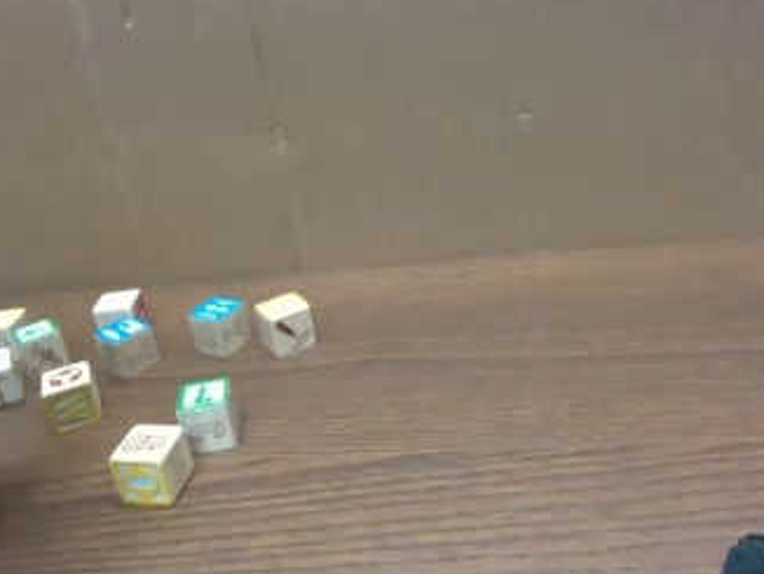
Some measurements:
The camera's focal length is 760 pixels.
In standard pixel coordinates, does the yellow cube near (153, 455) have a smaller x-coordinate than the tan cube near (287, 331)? yes
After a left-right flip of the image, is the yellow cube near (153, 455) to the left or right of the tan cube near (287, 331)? right
